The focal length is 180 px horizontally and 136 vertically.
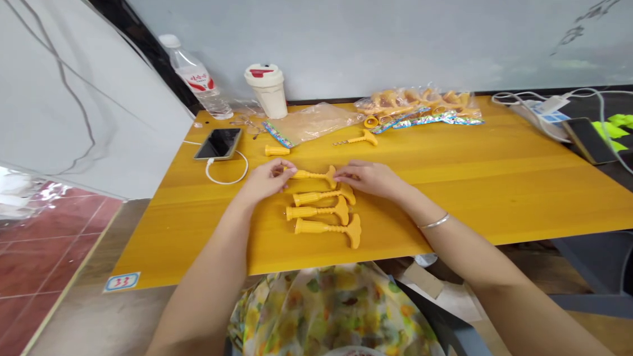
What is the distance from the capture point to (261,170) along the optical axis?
320 millimetres

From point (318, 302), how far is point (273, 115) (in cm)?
61.9

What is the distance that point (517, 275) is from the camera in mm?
218

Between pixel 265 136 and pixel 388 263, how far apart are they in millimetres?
1001

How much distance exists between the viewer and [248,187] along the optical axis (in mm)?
303

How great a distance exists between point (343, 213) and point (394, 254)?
0.122 meters

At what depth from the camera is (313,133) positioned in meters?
0.459

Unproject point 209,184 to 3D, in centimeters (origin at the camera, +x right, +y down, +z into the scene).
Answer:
(-21.9, 1.8, 38.5)

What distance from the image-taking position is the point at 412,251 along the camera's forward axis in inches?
11.37

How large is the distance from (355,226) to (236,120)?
0.509m

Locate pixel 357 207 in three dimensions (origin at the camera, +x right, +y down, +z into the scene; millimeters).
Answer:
(80, 76, 334)

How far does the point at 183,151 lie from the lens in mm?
465

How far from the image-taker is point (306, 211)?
1.052 ft

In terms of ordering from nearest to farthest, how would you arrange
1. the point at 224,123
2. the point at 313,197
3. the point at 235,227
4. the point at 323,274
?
the point at 235,227
the point at 313,197
the point at 323,274
the point at 224,123

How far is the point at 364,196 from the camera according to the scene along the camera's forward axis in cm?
35.2

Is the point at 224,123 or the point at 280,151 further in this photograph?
the point at 224,123

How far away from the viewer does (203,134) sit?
51.1 cm

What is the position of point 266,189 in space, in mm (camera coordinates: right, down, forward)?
(-84, 26, 306)

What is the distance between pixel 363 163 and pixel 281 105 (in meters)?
0.351

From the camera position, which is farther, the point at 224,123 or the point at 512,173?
the point at 224,123

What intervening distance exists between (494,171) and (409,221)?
0.885ft

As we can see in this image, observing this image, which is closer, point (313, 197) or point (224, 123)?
point (313, 197)

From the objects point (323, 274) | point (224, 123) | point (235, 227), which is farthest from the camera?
point (224, 123)
